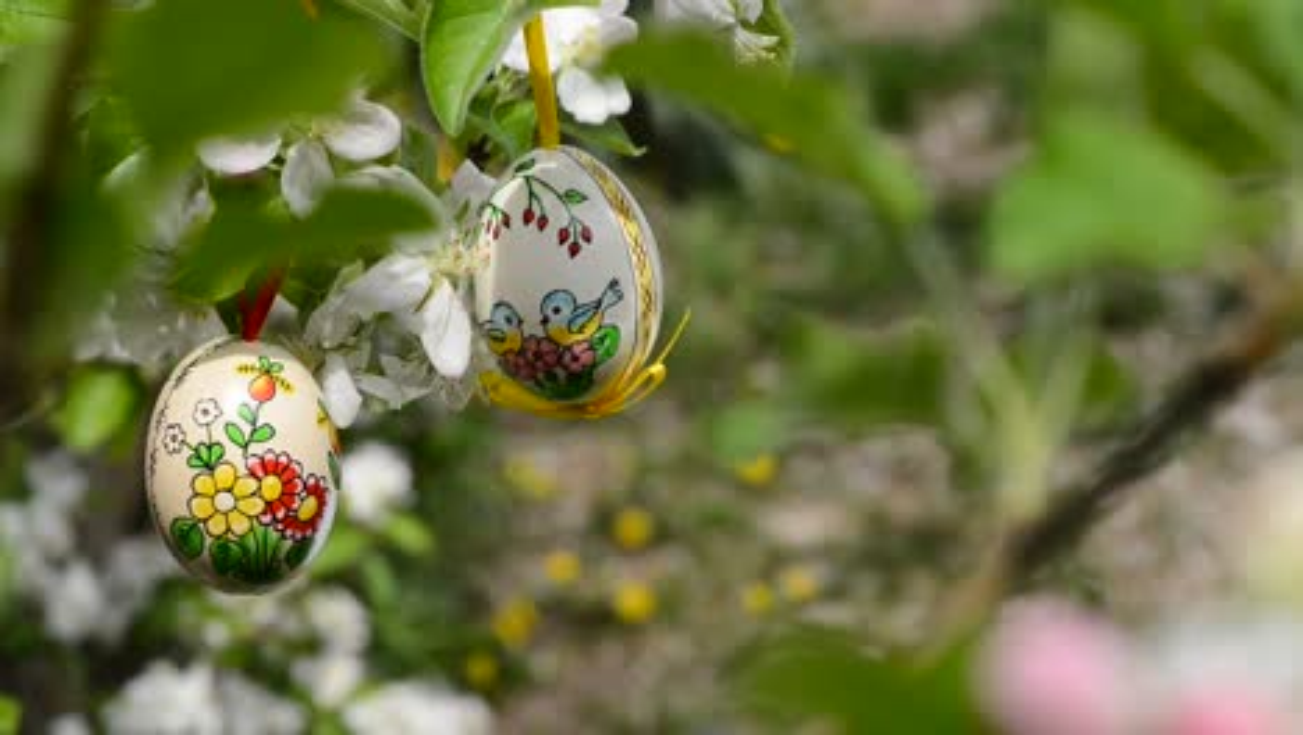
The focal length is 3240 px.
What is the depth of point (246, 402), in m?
0.733
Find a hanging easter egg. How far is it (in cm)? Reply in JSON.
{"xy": [566, 288], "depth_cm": 75.3}
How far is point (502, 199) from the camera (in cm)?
73.3
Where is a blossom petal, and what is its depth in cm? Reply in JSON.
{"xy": [446, 332], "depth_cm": 70.4}
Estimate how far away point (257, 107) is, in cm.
40.4
